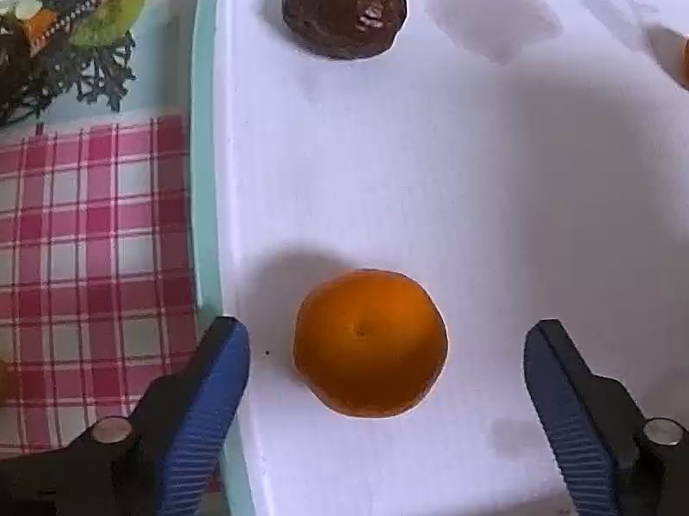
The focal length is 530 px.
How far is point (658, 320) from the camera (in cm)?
16.0
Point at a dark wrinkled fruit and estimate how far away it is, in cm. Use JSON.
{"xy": [346, 9], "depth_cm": 16.0}
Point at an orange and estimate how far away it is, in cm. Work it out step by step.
Position in the image: (370, 347)
Opposite edges: (294, 337), (447, 350)
Size in pixels = √((447 − 294)² + (350 − 337)²) = 154 px
True size ≈ 3.6 cm
Distance = focal length × true size / size in pixels = 530 × 3.6 / 154 = 12.4 cm
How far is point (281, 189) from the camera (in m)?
0.159
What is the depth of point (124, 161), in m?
0.157
